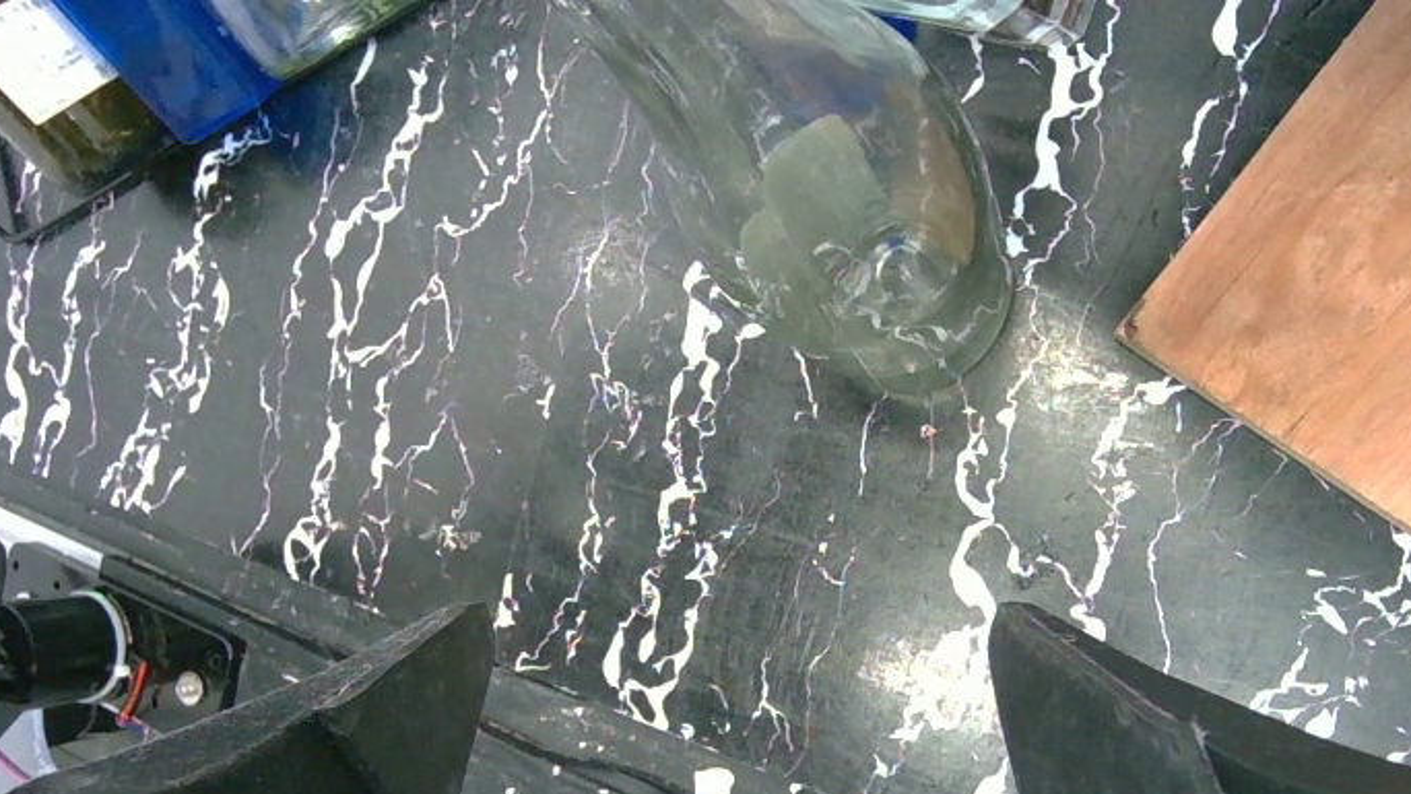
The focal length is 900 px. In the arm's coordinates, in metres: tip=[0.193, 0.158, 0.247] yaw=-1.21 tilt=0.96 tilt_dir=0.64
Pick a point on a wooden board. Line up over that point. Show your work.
Wooden board: pixel (1383, 308)
Going straight down, the gripper lands at: (947, 566)
Error right in the picture: about 0.151 m
Error up in the picture: about 0.092 m
Picture right, in the arm's axes = (cos(yaw), sin(yaw)) = (cos(-1.21), sin(-1.21)) = (0.353, -0.936)
Picture up, in the arm's axes = (-sin(yaw), cos(yaw)) = (0.936, 0.353)
Move = error right * picture right + error up * picture up = 0.151 * (0.353, -0.936) + 0.092 * (0.936, 0.353) = (0.139, -0.109) m
Target = tip + move = (0.193, 0.158) + (0.139, -0.109) = (0.332, 0.049) m
Length of the move = sqrt(0.139^2 + (-0.109)^2) = 0.177 m
Lined up to begin with (within 0.02 m)? 0.177 >= 0.02, so no
